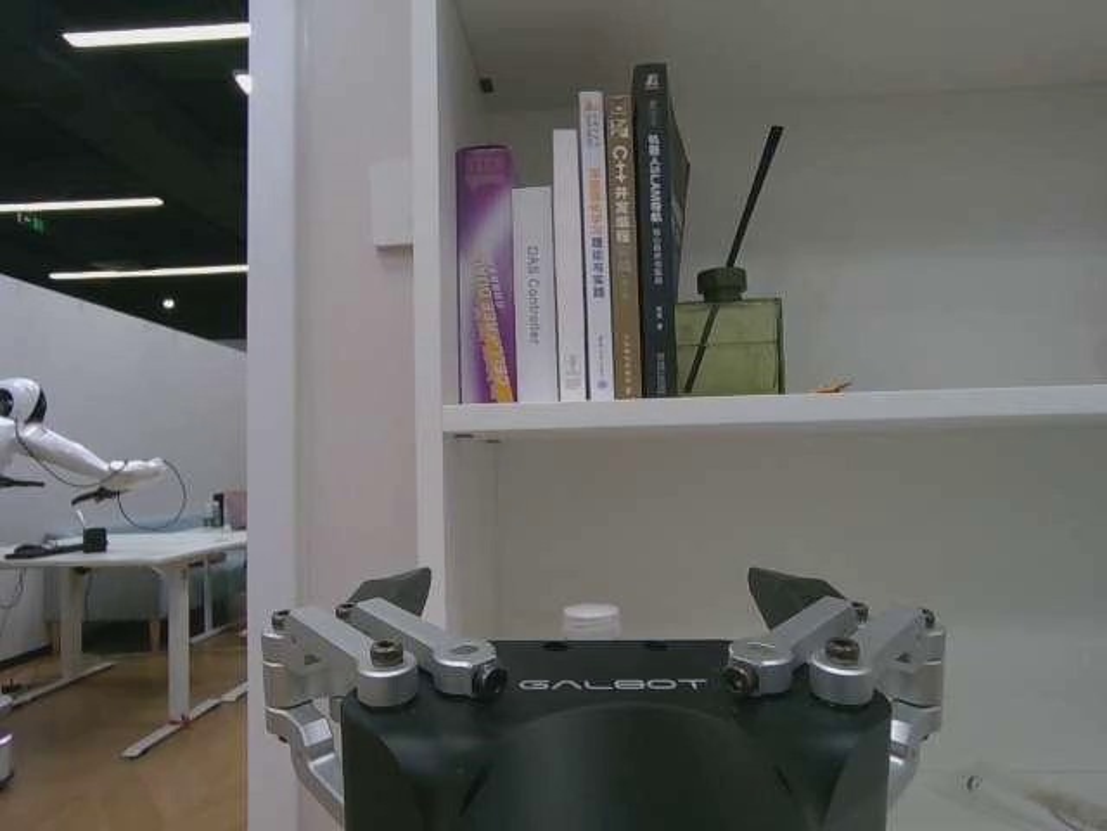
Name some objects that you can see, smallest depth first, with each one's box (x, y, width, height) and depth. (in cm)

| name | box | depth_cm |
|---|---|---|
| brown book | [605, 95, 37, 303] | 50.0 |
| black book | [633, 64, 55, 332] | 50.6 |
| white book | [552, 130, 36, 272] | 50.6 |
| white book | [578, 92, 36, 308] | 50.8 |
| white book | [512, 187, 47, 215] | 51.3 |
| purple book | [457, 145, 60, 258] | 51.7 |
| green glass bottle | [676, 267, 109, 129] | 55.3 |
| white table | [0, 530, 247, 228] | 279.9 |

